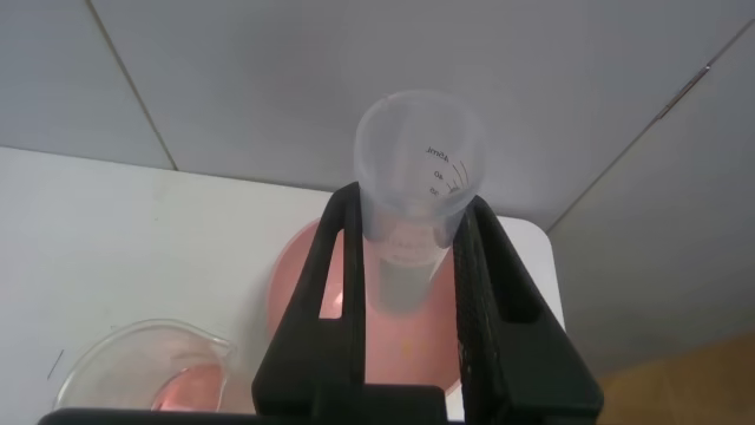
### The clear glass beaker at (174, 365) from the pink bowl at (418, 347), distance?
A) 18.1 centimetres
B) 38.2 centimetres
A

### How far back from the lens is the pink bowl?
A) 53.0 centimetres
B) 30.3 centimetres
B

